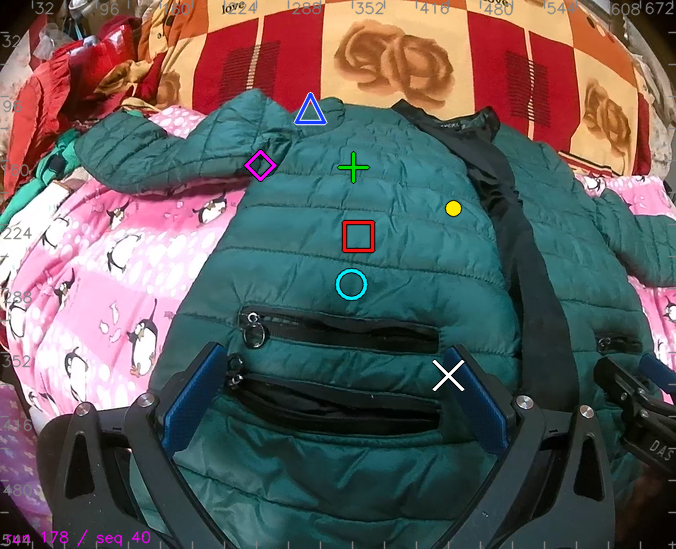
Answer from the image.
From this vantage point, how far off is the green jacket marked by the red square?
The camera is 172 mm from the green jacket marked by the red square.
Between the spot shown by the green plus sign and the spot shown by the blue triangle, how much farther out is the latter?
About 95 mm further away.
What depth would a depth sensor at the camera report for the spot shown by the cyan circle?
About 152 mm from the camera.
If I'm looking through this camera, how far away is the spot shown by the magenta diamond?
Roughly 215 mm.
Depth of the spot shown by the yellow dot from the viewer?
Approximately 195 mm.
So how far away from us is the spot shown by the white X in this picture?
Looks like 103 mm.
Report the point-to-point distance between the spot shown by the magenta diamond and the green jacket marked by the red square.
Straight line: 121 mm.
